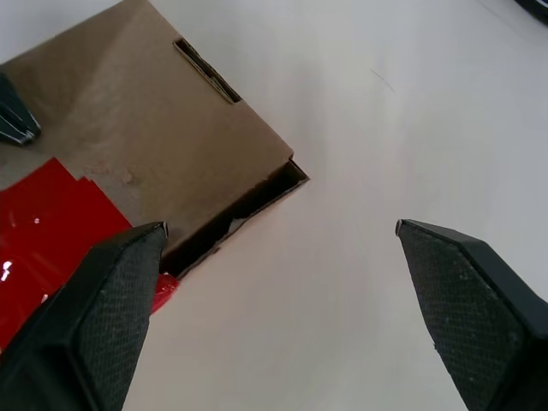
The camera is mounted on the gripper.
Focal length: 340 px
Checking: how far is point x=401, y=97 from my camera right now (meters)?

0.192 m.

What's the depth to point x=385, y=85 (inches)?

7.6 in.

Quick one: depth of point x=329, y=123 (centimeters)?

18.3 cm.

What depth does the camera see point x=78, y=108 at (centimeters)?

11.3 cm.

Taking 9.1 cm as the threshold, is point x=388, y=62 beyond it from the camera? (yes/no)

Yes.

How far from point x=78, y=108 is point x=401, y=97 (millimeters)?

162 mm.

